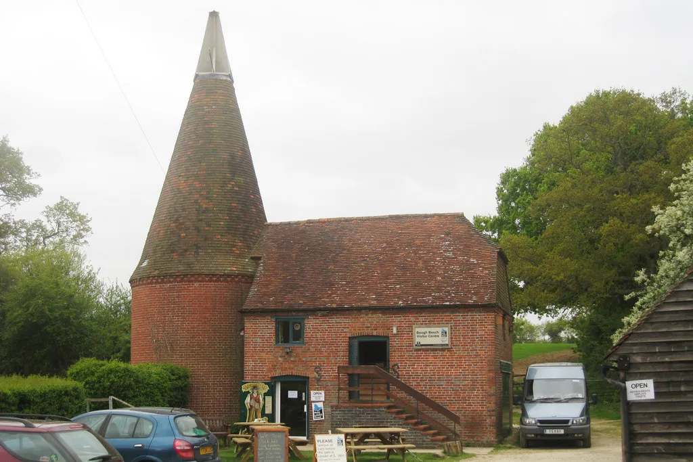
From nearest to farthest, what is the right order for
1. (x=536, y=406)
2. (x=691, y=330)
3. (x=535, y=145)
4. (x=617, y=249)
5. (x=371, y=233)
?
(x=691, y=330) → (x=536, y=406) → (x=371, y=233) → (x=617, y=249) → (x=535, y=145)

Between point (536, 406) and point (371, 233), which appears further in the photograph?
point (371, 233)

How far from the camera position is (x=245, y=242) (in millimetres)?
26875

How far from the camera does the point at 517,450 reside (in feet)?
67.8

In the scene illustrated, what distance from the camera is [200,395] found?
81.3 ft

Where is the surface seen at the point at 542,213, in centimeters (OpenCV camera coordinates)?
(891, -80, 3488)

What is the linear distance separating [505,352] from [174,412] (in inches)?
577

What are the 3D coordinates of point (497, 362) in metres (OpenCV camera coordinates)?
(4.63, 4.04, 23.47)

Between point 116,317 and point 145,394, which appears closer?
point 145,394

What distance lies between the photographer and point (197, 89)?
94.3 feet

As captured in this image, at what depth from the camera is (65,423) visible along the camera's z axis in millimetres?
10406

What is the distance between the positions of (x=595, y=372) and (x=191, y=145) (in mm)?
21614

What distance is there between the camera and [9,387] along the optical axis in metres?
15.4

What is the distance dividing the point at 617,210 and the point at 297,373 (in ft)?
50.0

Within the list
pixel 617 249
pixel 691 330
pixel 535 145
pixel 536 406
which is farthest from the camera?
pixel 535 145

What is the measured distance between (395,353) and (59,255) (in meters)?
25.0

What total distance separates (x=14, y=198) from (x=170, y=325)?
85.5 feet

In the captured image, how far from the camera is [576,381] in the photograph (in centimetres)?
2170

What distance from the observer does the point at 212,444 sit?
14.2 metres

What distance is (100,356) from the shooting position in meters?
37.4

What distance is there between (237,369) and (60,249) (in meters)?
24.8

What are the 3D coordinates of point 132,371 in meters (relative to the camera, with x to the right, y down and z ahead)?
(-5.77, 3.79, 20.66)

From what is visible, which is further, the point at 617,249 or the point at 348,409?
the point at 617,249
